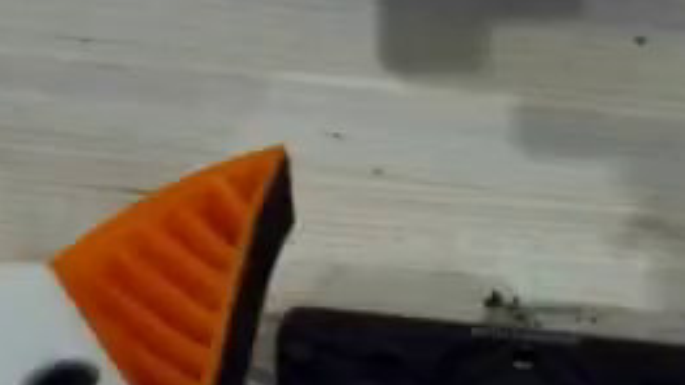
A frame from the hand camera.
Measured from the camera, point (584, 14) is 330mm away.
The estimated depth of point (181, 55) from the camera is 367mm.
The scene depth at point (358, 32) is 349mm.
